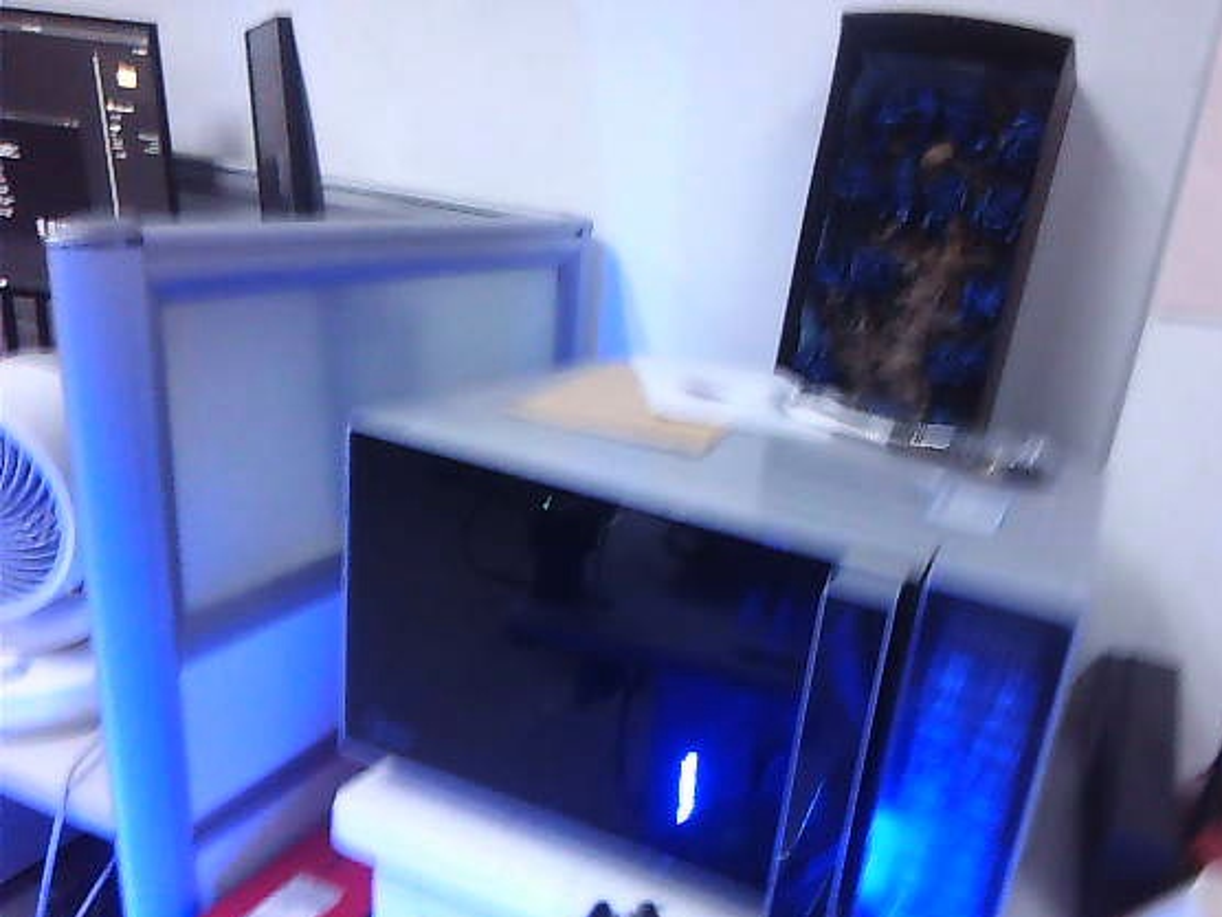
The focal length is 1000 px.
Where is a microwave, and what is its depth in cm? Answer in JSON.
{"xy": [770, 660], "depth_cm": 57.1}
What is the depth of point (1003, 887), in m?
0.543
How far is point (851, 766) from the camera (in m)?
0.524
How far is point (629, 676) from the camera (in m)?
0.612
